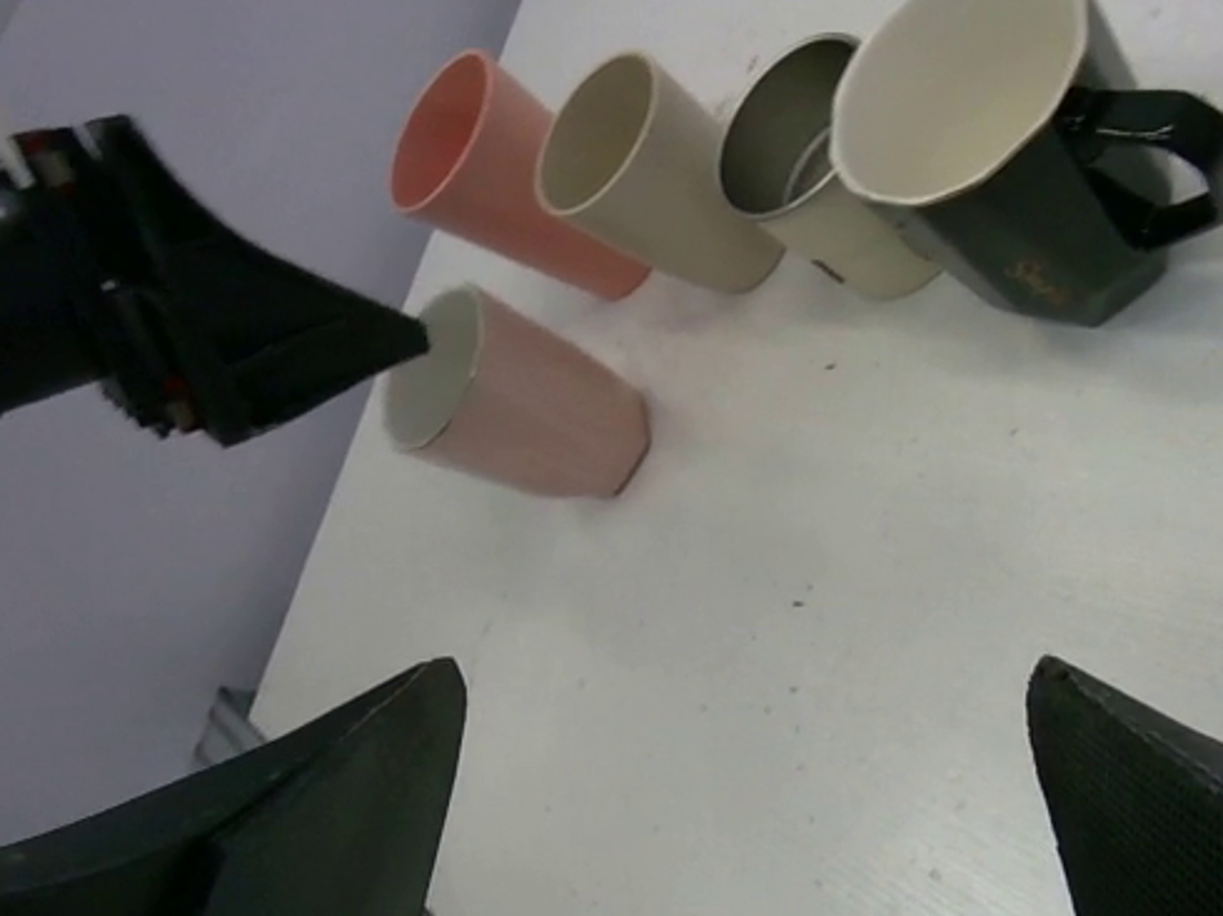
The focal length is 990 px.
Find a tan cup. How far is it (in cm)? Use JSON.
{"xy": [660, 165], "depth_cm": 40.2}
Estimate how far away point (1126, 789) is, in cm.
10.8
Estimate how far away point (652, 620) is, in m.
0.47
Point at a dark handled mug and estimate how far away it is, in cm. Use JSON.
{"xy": [997, 133], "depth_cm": 27.9}
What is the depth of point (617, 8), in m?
0.65
